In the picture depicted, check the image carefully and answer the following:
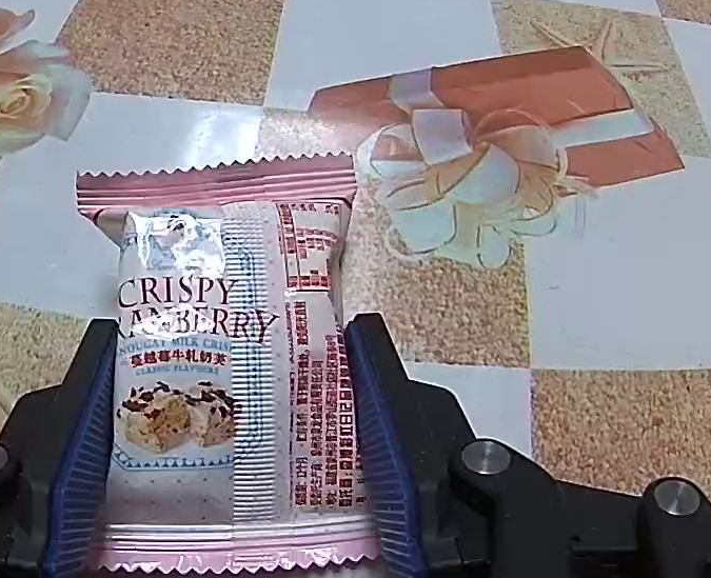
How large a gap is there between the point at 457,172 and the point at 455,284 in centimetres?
3.1

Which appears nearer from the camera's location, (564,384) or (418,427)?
(418,427)

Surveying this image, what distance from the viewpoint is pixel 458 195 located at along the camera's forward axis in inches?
6.00

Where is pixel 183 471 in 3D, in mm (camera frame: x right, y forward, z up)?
(-27, 102, -31)

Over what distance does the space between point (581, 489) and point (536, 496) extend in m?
0.013

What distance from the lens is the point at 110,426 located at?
9.9 cm

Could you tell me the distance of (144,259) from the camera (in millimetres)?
110

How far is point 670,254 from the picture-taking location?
0.150m

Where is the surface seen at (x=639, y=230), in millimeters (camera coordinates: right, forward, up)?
(72, 153, 12)

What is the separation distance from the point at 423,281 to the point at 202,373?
5.5cm

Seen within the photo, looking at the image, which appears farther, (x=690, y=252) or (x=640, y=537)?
(x=690, y=252)

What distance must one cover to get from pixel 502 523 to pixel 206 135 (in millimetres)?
116

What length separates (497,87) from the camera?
0.557 ft

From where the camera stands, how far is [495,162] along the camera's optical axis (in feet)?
0.517

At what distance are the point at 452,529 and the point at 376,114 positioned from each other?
112mm

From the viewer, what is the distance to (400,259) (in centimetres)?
14.3

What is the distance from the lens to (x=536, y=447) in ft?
0.412

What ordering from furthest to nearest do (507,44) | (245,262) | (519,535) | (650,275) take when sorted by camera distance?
(507,44), (650,275), (245,262), (519,535)

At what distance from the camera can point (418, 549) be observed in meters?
0.074

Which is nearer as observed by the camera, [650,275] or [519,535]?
[519,535]

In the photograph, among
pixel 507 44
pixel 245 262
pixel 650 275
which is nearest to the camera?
pixel 245 262

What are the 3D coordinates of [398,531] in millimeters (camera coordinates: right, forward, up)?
(7, 82, -32)

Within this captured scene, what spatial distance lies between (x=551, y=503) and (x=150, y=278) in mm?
74
